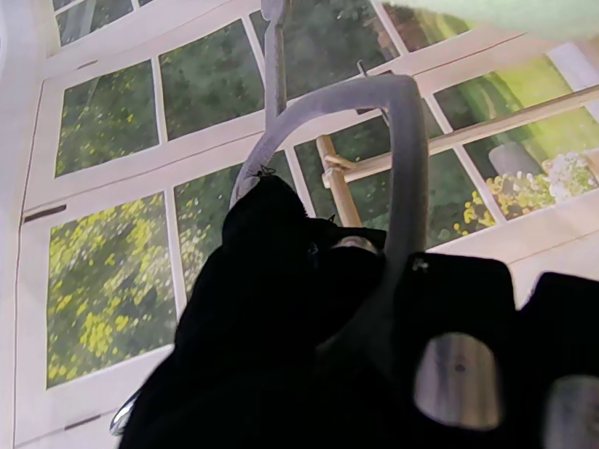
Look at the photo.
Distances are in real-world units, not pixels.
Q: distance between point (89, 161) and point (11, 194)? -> 5.1 in.
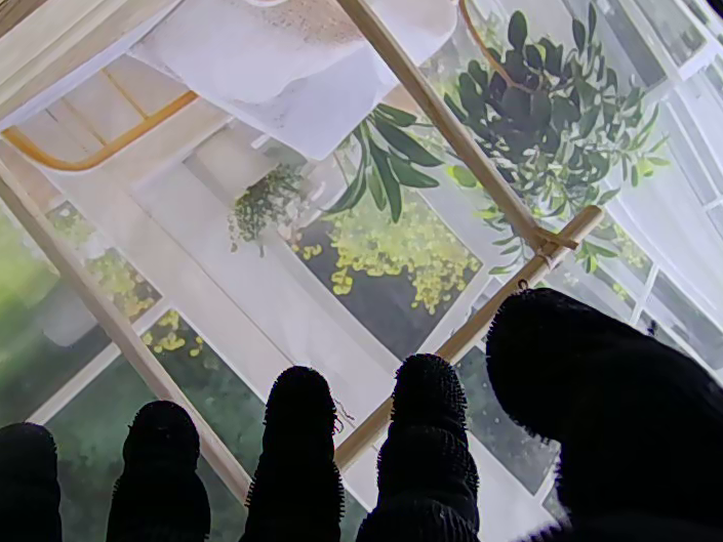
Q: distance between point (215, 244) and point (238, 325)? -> 3.3 in.
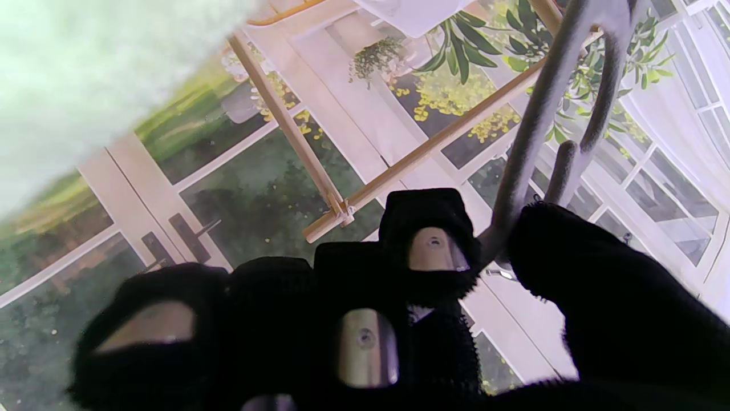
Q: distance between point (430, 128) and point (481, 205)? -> 5.6 in.
